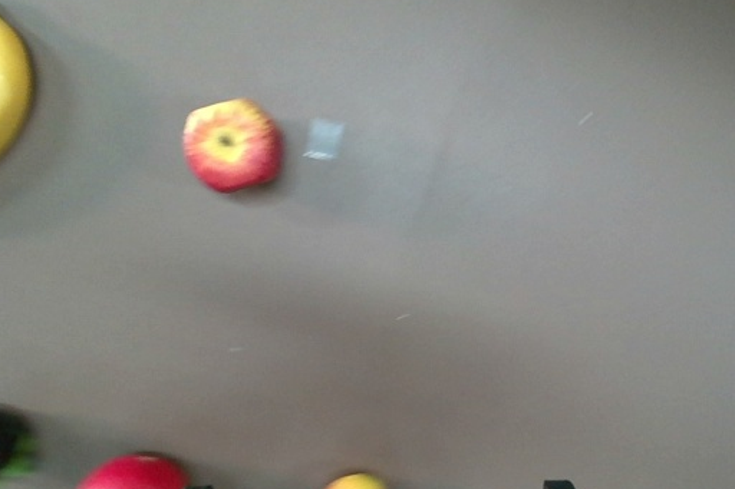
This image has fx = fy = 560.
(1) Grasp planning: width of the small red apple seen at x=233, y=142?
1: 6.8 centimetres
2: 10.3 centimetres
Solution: 1
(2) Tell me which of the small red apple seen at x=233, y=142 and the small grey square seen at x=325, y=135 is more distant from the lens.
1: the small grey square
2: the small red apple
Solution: 1
